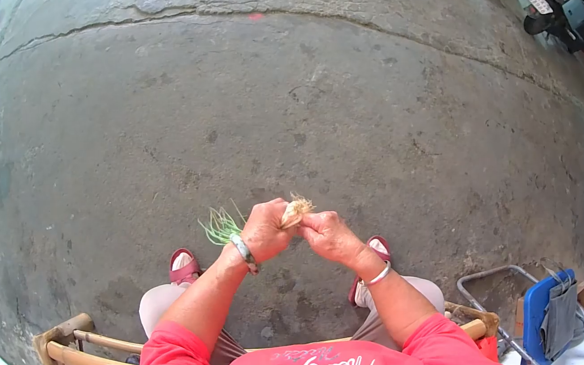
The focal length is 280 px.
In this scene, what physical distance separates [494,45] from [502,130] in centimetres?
70.5

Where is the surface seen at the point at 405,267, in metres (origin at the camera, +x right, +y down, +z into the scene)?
(0.394, 0.312, 0.899)

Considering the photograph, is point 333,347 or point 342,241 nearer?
point 333,347

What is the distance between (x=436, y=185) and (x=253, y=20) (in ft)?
3.32

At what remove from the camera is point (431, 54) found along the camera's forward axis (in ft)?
3.70

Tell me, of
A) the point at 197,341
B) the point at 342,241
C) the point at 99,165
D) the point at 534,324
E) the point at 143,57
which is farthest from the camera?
the point at 143,57

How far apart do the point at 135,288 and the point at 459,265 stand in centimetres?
121.3

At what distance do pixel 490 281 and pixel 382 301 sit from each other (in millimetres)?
968

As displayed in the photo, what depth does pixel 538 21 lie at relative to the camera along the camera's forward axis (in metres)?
1.22

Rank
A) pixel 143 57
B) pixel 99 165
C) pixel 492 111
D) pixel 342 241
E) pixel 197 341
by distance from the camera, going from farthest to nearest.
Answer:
pixel 492 111
pixel 143 57
pixel 99 165
pixel 342 241
pixel 197 341

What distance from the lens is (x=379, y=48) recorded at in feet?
3.52

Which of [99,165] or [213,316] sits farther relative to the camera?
[99,165]

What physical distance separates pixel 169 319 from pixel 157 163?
63.1 centimetres

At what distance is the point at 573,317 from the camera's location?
51.5cm

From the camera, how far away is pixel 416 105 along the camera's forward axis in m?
1.04

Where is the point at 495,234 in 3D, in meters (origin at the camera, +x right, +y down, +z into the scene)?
(0.901, 0.255, 0.984)

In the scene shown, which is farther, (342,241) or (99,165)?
(99,165)

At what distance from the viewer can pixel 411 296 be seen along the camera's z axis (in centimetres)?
38.2

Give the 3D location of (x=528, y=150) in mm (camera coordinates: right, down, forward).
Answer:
(1312, -166, 1125)

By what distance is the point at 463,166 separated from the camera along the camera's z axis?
1023mm

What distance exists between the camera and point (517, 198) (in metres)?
1.04

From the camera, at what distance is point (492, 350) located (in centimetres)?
54.4

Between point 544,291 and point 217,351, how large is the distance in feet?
3.11
